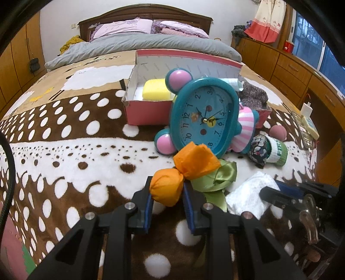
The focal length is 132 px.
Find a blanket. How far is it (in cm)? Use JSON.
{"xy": [64, 155], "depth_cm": 16.4}
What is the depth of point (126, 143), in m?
0.182
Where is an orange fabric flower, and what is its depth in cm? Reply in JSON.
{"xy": [165, 186], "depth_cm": 9.0}
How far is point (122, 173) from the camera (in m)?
0.151
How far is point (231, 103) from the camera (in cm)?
14.3
